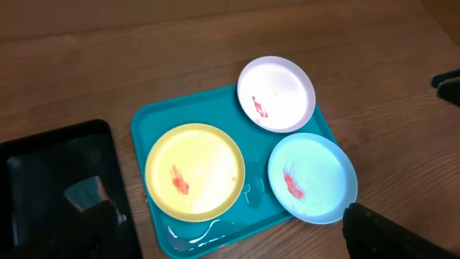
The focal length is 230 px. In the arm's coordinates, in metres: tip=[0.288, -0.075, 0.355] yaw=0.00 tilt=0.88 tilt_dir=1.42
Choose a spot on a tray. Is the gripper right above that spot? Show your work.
Tray: at (189, 239)
Spot straight below the gripper: (193, 226)
Offset right in the image ≈ -0.005 m
Offset up in the image ≈ -0.021 m
Image right, in the arm's axes = (cos(yaw), sin(yaw)) = (cos(0.00), sin(0.00)) = (1.000, 0.000)
Image up, in the arm's axes = (-sin(yaw), cos(yaw)) = (0.000, 1.000)
Move = offset right × image right + offset up × image up = -0.005 × (1.000, 0.000) + (-0.021) × (0.000, 1.000) = (-0.005, -0.021) m
Goal = tip + move = (0.288, -0.075) + (-0.005, -0.021) = (0.283, -0.096) m
Length of the move = √((-0.005)² + (-0.021)²) = 0.022 m
Lined up (within 0.02 m)? 0.022 ≥ 0.02, so no
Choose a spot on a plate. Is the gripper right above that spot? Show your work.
Plate: at (195, 162)
Spot straight below the gripper: (193, 226)
Offset right in the image ≈ -0.003 m
Offset up in the image ≈ 0.119 m
Image right, in the arm's axes = (cos(yaw), sin(yaw)) = (cos(0.00), sin(0.00)) = (1.000, 0.000)
Image up, in the arm's axes = (-sin(yaw), cos(yaw)) = (0.000, 1.000)
Move = offset right × image right + offset up × image up = -0.003 × (1.000, 0.000) + 0.119 × (0.000, 1.000) = (-0.003, 0.119) m
Goal = tip + move = (0.288, -0.075) + (-0.003, 0.119) = (0.285, 0.044) m
Length of the move = √((-0.003)² + 0.119²) = 0.119 m
Lined up (within 0.02 m)? 0.119 ≥ 0.02, so no
